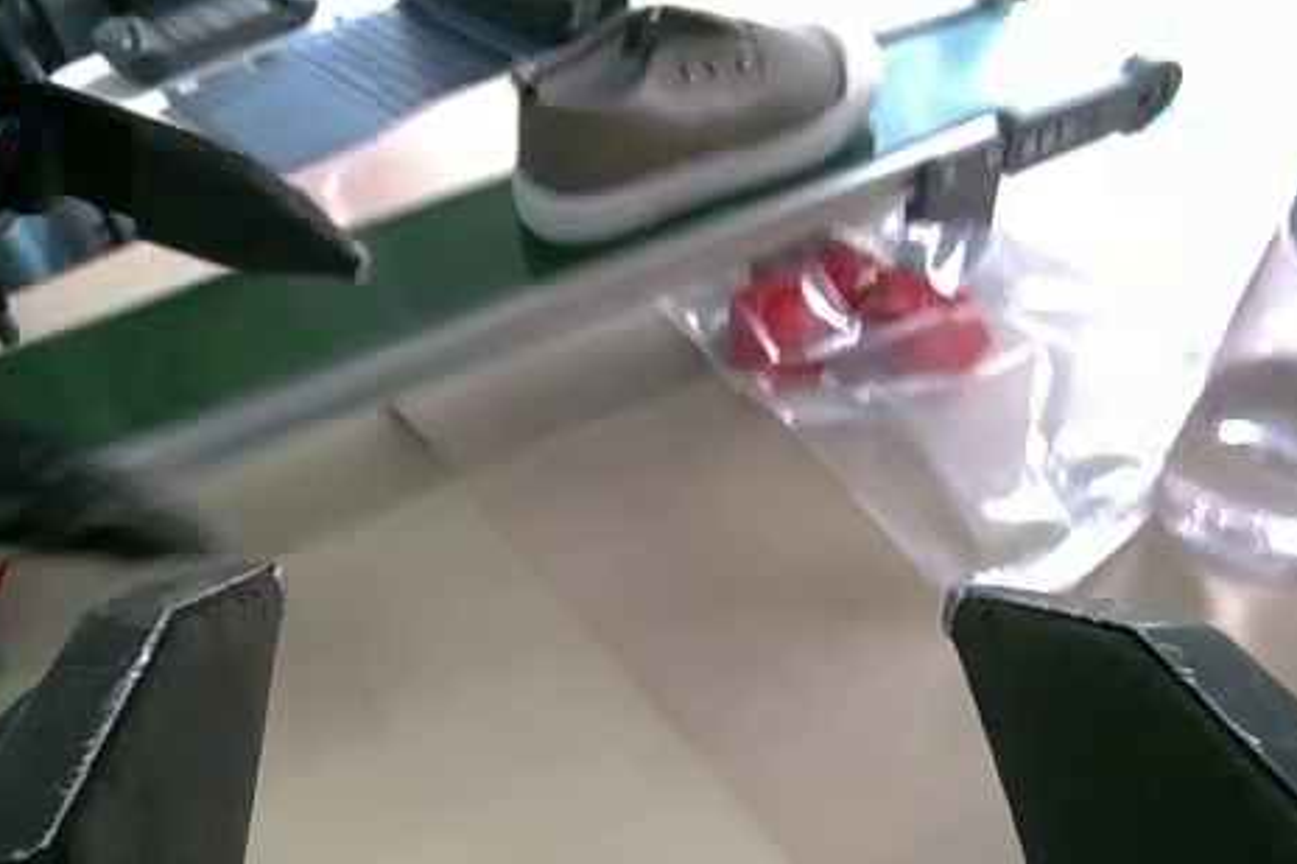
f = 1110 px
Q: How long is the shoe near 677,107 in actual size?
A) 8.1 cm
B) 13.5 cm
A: B
